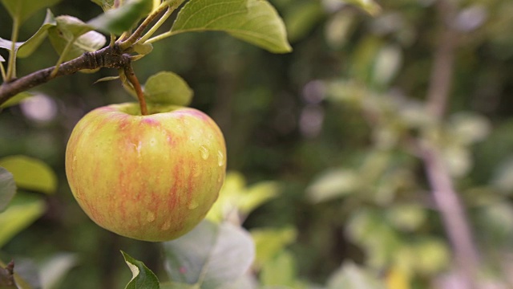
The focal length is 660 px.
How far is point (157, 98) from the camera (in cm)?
35.5
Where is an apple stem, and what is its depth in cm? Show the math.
Location: (136, 87)
Opposite edges: (127, 64), (147, 115)
Span in pixels = √((147 - 127)² + (115 - 64)²) = 55 px
Physical span ≈ 2.5 cm
Distance = focal length · physical span / span in pixels = 660 · 2.5 / 55 = 30.0 cm
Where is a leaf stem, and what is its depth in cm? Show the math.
Location: (13, 50)
Opposite edges: (10, 80), (16, 17)
Span in pixels = √((16 - 10)² + (80 - 17)²) = 63 px
Physical span ≈ 2.9 cm
Distance = focal length · physical span / span in pixels = 660 · 2.9 / 63 = 30.4 cm
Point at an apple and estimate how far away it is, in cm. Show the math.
Location: (146, 168)
Opposite edges: (66, 165), (224, 172)
Span in pixels = √((224 - 66)² + (172 - 165)²) = 158 px
Physical span ≈ 7.2 cm
Distance = focal length · physical span / span in pixels = 660 · 7.2 / 158 = 30.1 cm
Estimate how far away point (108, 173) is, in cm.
29.7
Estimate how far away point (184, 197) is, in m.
0.305
